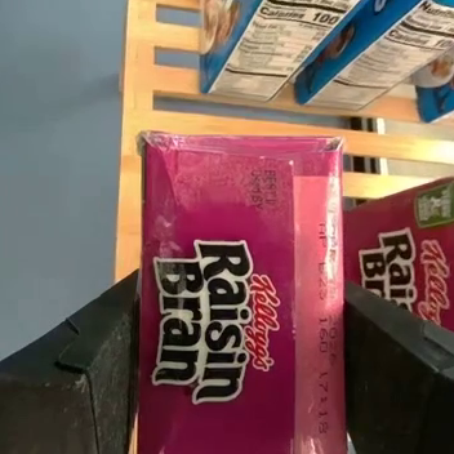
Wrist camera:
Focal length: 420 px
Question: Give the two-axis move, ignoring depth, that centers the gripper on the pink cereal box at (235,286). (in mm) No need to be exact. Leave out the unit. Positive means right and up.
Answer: [-4, +15]

